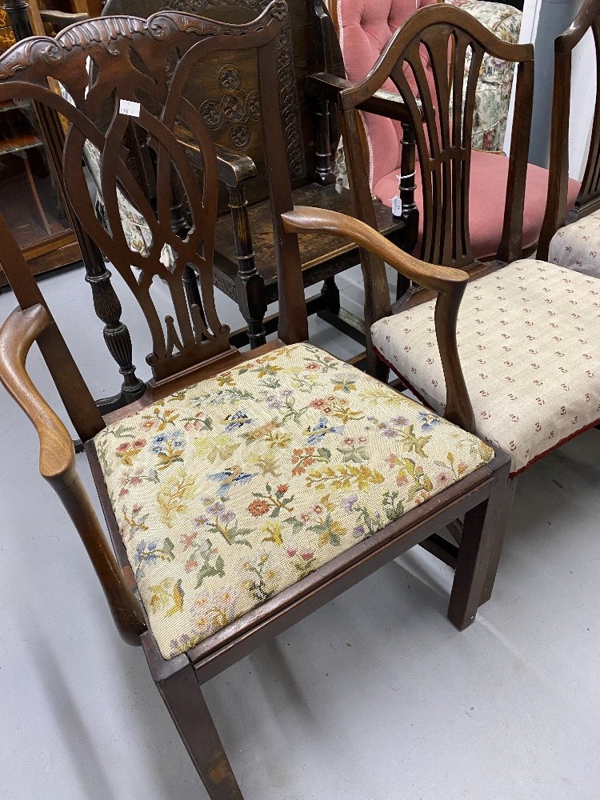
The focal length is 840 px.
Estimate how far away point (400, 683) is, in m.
1.40
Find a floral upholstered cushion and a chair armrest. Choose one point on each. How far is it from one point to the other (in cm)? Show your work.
Floral upholstered cushion: pixel (265, 482), depth ≈ 117.1 cm
Chair armrest: pixel (414, 273), depth ≈ 123.4 cm
Gap in the image plane ≈ 37.3 cm
Depth gap = 123.4 - 117.1 = 6.3 cm
Distance = √(gap in the image plane² + depth gap²) = √(37.3² + 6.3²) = 37.8 cm
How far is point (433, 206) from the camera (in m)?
1.57
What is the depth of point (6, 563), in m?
1.68
